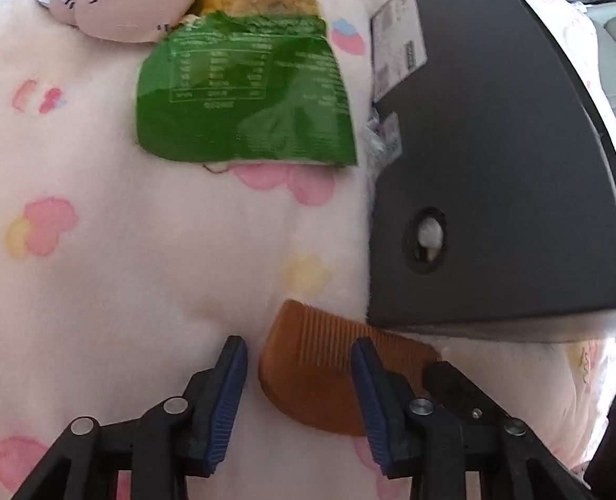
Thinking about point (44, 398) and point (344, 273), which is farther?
point (344, 273)

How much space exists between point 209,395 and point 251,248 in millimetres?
55

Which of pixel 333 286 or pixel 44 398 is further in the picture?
pixel 333 286

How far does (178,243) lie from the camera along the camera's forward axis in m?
0.102

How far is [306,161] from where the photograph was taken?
0.134 meters

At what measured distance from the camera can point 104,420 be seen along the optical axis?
75mm

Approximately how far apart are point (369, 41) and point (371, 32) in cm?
1.5

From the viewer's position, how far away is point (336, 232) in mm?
138

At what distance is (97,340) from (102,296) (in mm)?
14

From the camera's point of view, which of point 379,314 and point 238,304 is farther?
point 379,314

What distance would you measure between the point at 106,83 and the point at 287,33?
74mm

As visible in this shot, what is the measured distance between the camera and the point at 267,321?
0.114 meters

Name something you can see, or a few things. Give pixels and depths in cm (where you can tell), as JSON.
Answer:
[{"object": "comb", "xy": [320, 383], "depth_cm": 11.2}, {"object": "blanket", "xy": [99, 258], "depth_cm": 8.6}, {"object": "box", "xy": [498, 184]}, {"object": "green packet", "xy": [241, 95], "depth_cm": 11.2}]

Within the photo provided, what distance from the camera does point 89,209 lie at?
8.6 cm

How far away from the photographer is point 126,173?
0.312 feet

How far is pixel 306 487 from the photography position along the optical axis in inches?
4.03

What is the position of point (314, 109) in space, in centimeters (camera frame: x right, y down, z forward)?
(0.3, -6.0, 12.8)

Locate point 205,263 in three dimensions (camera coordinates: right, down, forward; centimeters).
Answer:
(-3.5, 0.4, 10.6)
